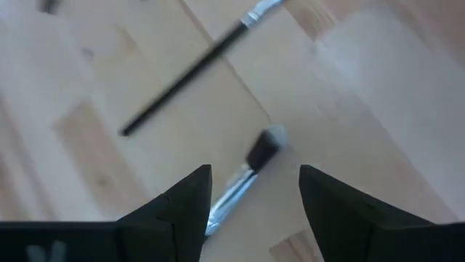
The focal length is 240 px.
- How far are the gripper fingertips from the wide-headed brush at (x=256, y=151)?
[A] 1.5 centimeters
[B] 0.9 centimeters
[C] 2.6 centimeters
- C
